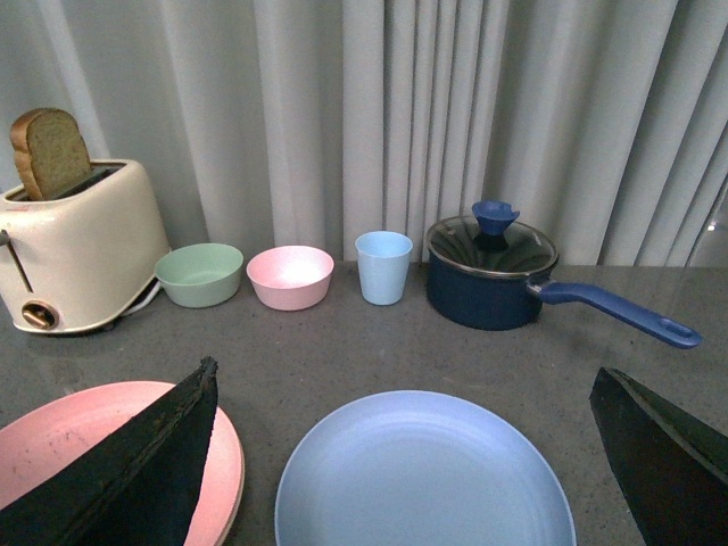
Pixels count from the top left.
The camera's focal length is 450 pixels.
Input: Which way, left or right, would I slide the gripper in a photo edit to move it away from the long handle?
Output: Left
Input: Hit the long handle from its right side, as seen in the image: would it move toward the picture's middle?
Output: Yes
